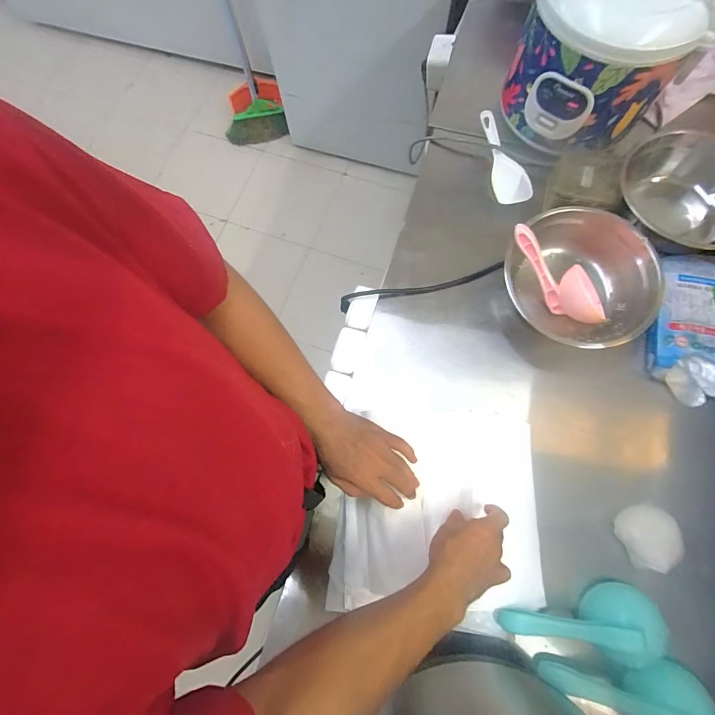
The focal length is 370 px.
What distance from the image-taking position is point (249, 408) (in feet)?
0.958

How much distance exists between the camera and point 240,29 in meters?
1.458

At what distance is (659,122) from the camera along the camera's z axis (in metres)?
0.733

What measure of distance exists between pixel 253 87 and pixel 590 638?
2.168 m

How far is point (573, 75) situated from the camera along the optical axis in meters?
0.566

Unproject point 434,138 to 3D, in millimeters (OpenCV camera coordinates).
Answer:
(152, -434, 738)

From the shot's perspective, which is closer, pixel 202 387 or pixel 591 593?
pixel 202 387

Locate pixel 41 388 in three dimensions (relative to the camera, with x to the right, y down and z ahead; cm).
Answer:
(-13.5, 1.3, 16.0)

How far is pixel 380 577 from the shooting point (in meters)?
0.512

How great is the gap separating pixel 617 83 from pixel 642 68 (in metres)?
0.030

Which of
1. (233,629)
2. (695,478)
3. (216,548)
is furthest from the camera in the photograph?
(695,478)

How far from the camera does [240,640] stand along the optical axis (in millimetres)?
320

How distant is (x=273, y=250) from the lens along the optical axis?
5.096 feet

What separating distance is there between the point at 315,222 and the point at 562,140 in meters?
1.133

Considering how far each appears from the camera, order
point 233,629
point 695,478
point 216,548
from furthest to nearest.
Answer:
point 695,478, point 233,629, point 216,548

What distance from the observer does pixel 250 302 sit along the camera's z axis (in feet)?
1.372

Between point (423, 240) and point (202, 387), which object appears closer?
point (202, 387)

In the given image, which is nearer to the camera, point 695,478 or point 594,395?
point 695,478

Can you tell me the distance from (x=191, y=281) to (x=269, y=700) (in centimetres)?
35.4

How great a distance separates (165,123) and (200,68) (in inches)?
11.79

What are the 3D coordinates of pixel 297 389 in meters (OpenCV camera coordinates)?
(-0.075, 0.040, 0.465)

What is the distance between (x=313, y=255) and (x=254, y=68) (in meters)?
0.909

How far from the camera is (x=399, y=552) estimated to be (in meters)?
0.507
